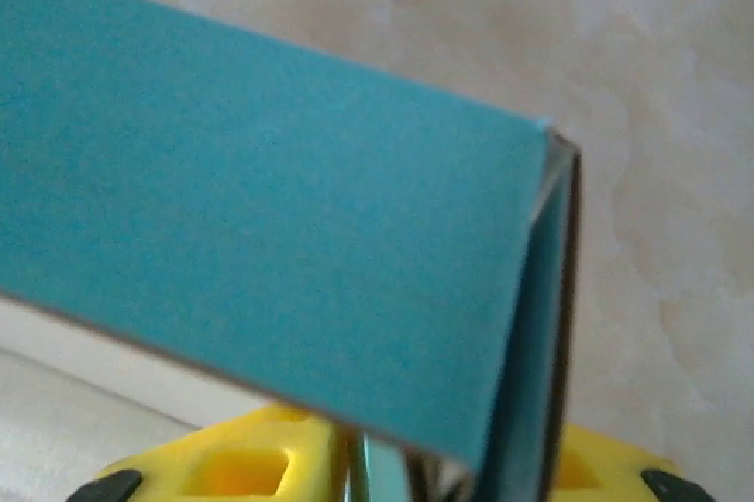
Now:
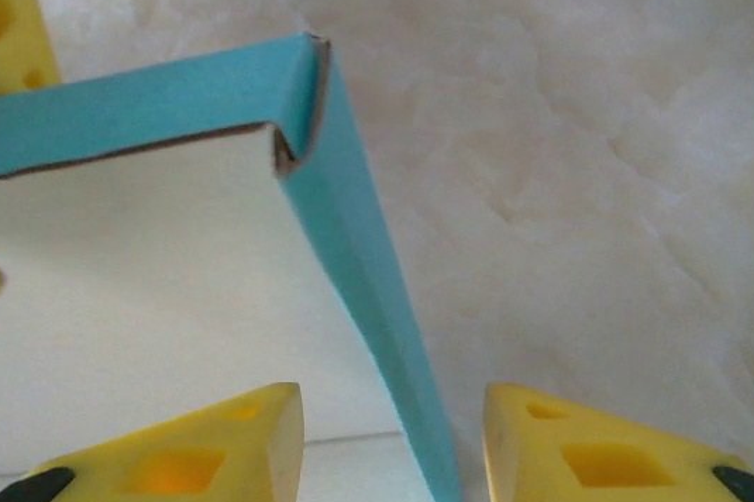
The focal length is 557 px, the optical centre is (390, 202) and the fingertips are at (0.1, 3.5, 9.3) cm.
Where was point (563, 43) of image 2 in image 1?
[663, 158]
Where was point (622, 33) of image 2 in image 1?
[733, 181]
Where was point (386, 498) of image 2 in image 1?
out of view
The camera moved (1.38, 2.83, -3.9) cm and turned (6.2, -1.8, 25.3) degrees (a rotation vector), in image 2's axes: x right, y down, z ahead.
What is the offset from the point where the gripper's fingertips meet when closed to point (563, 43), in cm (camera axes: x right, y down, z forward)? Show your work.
Match in image 1: (663, 158)
Lens distortion: small
Without the rotation = (663, 158) rotated by (-6.2, 1.8, -25.3) degrees = (648, 100)
Parallax in x = 648 − 563 = 85 px
Pixels from centre = 648 − 390 = 258 px
Depth = (focal length × move right − pixels from centre × move ahead) ÷ parallax = (557 × 1.38 − 258 × (-3.9)) ÷ 85 = (768.66 − (-1006.2)) ÷ 85 = 1774.86 ÷ 85 = 20.9 cm
Right of the camera = (x − centre x) × depth ÷ focal length = (563 − 390) × 20.9 ÷ 557 = 6.5 cm
Down from the camera = (y − centre y) × depth ÷ focal length = (43 − 202) × 20.9 ÷ 557 = -6.0 cm
From the fingertips = (right, down, depth) − fingertips = (6.5, -6.0, 20.9) − (0.1, 3.5, 9.3) = (6.4, -9.5, 11.6) cm
Between the fingers? no
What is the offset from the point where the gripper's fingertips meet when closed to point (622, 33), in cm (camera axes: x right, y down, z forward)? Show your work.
Match in image 1: (733, 181)
Lens distortion: small
Without the rotation = (733, 181) rotated by (-6.2, 1.8, -25.3) degrees = (723, 90)
Parallax in x = 723 − 622 = 101 px
Pixels from centre = 723 − 390 = 333 px
Depth = (focal length × move right − pixels from centre × move ahead) ÷ parallax = (557 × 1.38 − 333 × (-3.9)) ÷ 101 = (768.66 − (-1298.7)) ÷ 101 = 2067.36 ÷ 101 = 20.5 cm
Right of the camera = (x − centre x) × depth ÷ focal length = (622 − 390) × 20.5 ÷ 557 = 8.5 cm
Down from the camera = (y − centre y) × depth ÷ focal length = (33 − 202) × 20.5 ÷ 557 = -6.2 cm
From the fingertips = (right, down, depth) − fingertips = (8.5, -6.2, 20.5) − (0.1, 3.5, 9.3) = (8.4, -9.7, 11.2) cm
Between the fingers? no
